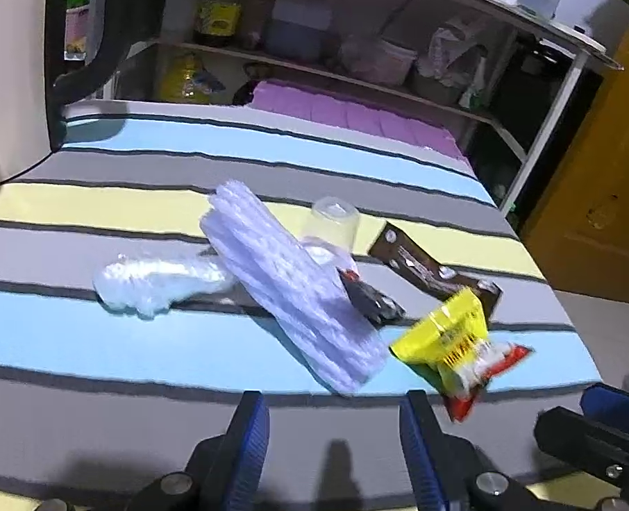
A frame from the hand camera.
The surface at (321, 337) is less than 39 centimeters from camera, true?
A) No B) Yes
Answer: B) Yes
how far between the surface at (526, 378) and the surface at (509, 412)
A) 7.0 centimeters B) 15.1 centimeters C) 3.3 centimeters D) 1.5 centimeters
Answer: C) 3.3 centimeters
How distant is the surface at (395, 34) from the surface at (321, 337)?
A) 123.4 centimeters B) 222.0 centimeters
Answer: A) 123.4 centimeters
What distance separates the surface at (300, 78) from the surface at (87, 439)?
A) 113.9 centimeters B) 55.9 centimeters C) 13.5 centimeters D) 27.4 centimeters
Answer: A) 113.9 centimeters
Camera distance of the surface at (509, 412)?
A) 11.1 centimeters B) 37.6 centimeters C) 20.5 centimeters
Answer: C) 20.5 centimeters
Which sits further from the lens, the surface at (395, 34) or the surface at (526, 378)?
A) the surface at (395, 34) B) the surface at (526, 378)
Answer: A) the surface at (395, 34)
